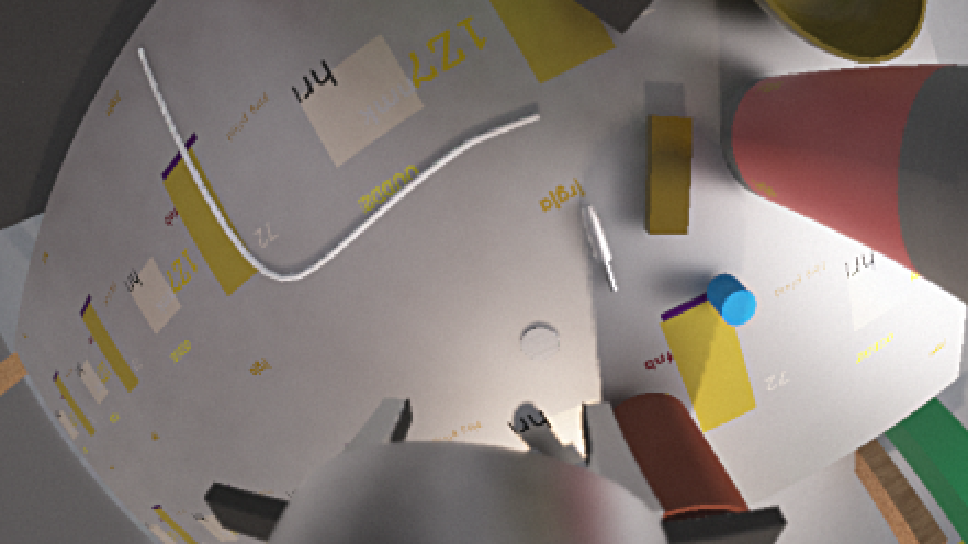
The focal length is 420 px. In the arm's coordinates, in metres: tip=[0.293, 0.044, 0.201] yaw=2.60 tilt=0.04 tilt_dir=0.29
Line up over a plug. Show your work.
Plug: pixel (598, 242)
Where the gripper would land: (520, 265)
Error right in the image ≈ 0.038 m
Error up in the image ≈ 0.016 m
Image right, in the arm's axes = (cos(yaw), sin(yaw)) = (cos(2.60), sin(2.60)) = (-0.857, 0.516)
Image up, in the arm's axes = (-sin(yaw), cos(yaw)) = (-0.516, -0.857)
Move = error right × image right + error up × image up = 0.038 × (-0.857, 0.516) + 0.016 × (-0.516, -0.857) = (-0.041, 0.006) m
New position = tip + move = (0.293, 0.044) + (-0.041, 0.006) = (0.252, 0.050) m
Distance to move = √((-0.041)² + 0.006²) = 0.041 m
Lined up already (within 0.02 m)? 0.041 ≥ 0.02, so no
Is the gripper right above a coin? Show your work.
Coin: pixel (541, 343)
Where the gripper would land: (520, 265)
Error right in the image ≈ 0.011 m
Error up in the image ≈ -0.045 m
Image right, in the arm's axes = (cos(yaw), sin(yaw)) = (cos(2.60), sin(2.60)) = (-0.857, 0.516)
Image up, in the arm's axes = (-sin(yaw), cos(yaw)) = (-0.516, -0.857)
Move = error right × image right + error up × image up = 0.011 × (-0.857, 0.516) + (-0.045) × (-0.516, -0.857) = (0.014, 0.044) m
New position = tip + move = (0.293, 0.044) + (0.014, 0.044) = (0.307, 0.088) m
Distance to move = √(0.014² + 0.044²) = 0.046 m
Lined up (within 0.02 m)? 0.046 ≥ 0.02, so no
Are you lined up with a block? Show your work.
Block: pixel (668, 174)
Where the gripper would land: (520, 265)
Error right in the image ≈ 0.070 m
Error up in the image ≈ 0.051 m
Image right, in the arm's axes = (cos(yaw), sin(yaw)) = (cos(2.60), sin(2.60)) = (-0.857, 0.516)
Image up, in the arm's axes = (-sin(yaw), cos(yaw)) = (-0.516, -0.857)
Move = error right × image right + error up × image up = 0.070 × (-0.857, 0.516) + 0.051 × (-0.516, -0.857) = (-0.086, -0.008) m
New position = tip + move = (0.293, 0.044) + (-0.086, -0.008) = (0.207, 0.036) m
Distance to move = √((-0.086)² + (-0.008)²) = 0.086 m
Lined up (within 0.02 m)? 0.086 ≥ 0.02, so no
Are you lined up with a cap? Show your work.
Cap: pixel (732, 299)
Where the gripper would land: (520, 265)
Error right in the image ≈ 0.106 m
Error up in the image ≈ -0.006 m
Image right, in the arm's axes = (cos(yaw), sin(yaw)) = (cos(2.60), sin(2.60)) = (-0.857, 0.516)
Image up, in the arm's axes = (-sin(yaw), cos(yaw)) = (-0.516, -0.857)
Move = error right × image right + error up × image up = 0.106 × (-0.857, 0.516) + (-0.006) × (-0.516, -0.857) = (-0.088, 0.060) m
New position = tip + move = (0.293, 0.044) + (-0.088, 0.060) = (0.205, 0.104) m
Distance to move = √((-0.088)² + 0.060²) = 0.107 m
Lined up (within 0.02 m)? 0.107 ≥ 0.02, so no
